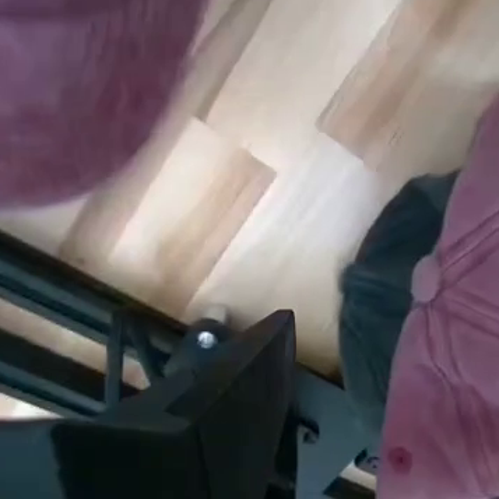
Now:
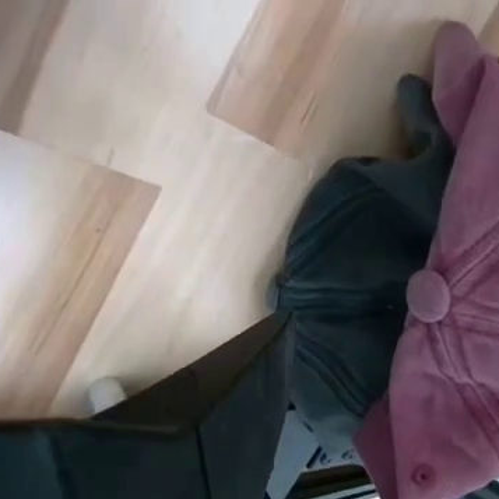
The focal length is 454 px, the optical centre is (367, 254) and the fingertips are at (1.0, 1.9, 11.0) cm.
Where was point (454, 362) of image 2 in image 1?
[443, 352]
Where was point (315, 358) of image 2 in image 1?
[363, 342]
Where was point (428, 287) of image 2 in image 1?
[427, 270]
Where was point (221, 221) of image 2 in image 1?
[316, 208]
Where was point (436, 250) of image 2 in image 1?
[440, 240]
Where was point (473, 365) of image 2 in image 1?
[458, 356]
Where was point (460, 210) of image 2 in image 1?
[460, 205]
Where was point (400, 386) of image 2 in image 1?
[397, 373]
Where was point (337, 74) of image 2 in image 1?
[420, 112]
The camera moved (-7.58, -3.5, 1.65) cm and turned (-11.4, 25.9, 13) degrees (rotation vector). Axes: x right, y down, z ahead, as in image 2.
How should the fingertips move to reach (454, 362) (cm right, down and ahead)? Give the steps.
In image 1: (443, 352)
Lens distortion: small
Corrected for the turn = (443, 352) rotated by (11.4, -25.9, -13) degrees = (245, 265)
Disparity in x = 245 - 454 = -209 px
Pixels from centre = 245 - 367 = -122 px
Depth = (focal length * move right - pixels from centre * move ahead) / disparity = (454 * (-7.58) - (-122) * 1.65) / (-209) = (-3441.32 - (-201.3)) / (-209) = -3240.02 / (-209) = 15.5 cm
Right of the camera = (x - centre x) * depth / focal length = (454 - 367) * 15.5 / 454 = 3.0 cm
Down from the camera = (y - centre y) * depth / focal length = (362 - 254) * 15.5 / 454 = 3.7 cm
Offset = (right, down, depth) - fingertips = (3.0, 3.7, 15.5) - (1.0, 1.9, 11.0) = (2.0, 1.8, 4.5) cm
Is that point where the fingertips would close? no
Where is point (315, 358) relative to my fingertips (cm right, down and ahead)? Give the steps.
In image 1: (363, 342)
Lens distortion: small
Corrected for the turn = (363, 342) rotated by (11.4, -25.9, -13) degrees = (157, 278)
Disparity in x = 157 - 315 = -158 px
Pixels from centre = 157 - 367 = -210 px
Depth = (focal length * move right - pixels from centre * move ahead) / disparity = (454 * (-7.58) - (-210) * 1.65) / (-158) = (-3441.32 - (-346.5)) / (-158) = -3094.82 / (-158) = 19.6 cm
Right of the camera = (x - centre x) * depth / focal length = (315 - 367) * 19.6 / 454 = -2.2 cm
Down from the camera = (y - centre y) * depth / focal length = (358 - 254) * 19.6 / 454 = 4.5 cm
Offset = (right, down, depth) - fingertips = (-2.2, 4.5, 19.6) - (1.0, 1.9, 11.0) = (-3.2, 2.6, 8.6) cm
Is that point where the fingertips would close? no
